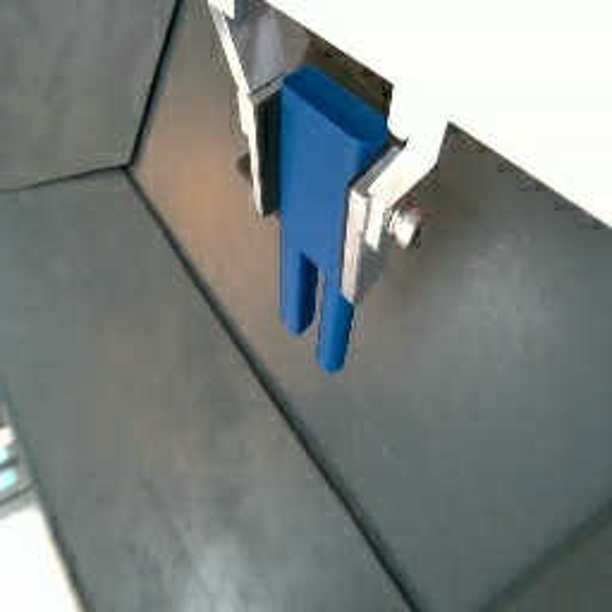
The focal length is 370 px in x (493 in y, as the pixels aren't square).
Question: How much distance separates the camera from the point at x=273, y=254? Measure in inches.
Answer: 14.1 inches, roughly.

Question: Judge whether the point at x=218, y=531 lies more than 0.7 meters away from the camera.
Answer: No

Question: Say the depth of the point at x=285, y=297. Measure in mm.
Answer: It's roughly 182 millimeters from the lens.

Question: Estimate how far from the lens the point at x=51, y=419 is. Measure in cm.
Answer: About 36.1 centimeters.

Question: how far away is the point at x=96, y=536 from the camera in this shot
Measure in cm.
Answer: It's roughly 32.5 centimeters from the lens.

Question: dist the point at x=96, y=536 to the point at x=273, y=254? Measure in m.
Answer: Straight line: 0.246 meters.

